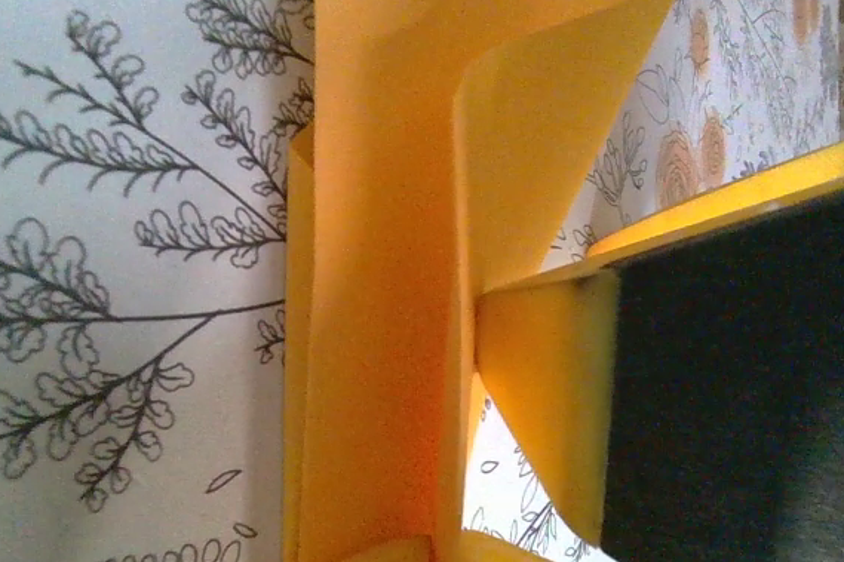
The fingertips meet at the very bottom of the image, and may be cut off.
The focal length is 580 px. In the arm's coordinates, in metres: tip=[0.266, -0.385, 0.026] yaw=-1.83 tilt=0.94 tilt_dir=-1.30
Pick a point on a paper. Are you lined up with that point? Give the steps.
Paper: at (381, 289)
Spot straight below the gripper: (441, 560)
Error right in the image ≈ -0.010 m
Error up in the image ≈ 0.044 m
Image right, in the arm's axes = (cos(yaw), sin(yaw)) = (cos(-1.83), sin(-1.83)) = (-0.256, -0.967)
Image up, in the arm's axes = (-sin(yaw), cos(yaw)) = (0.967, -0.256)
Move = error right · image right + error up · image up = -0.010 · (-0.256, -0.967) + 0.044 · (0.967, -0.256) = (0.045, -0.002) m
Target = tip + move = (0.266, -0.385) + (0.045, -0.002) = (0.311, -0.387) m
Distance to move = √(0.045² + (-0.002)²) = 0.045 m
Lined up (within 0.02 m)? 0.045 ≥ 0.02, so no
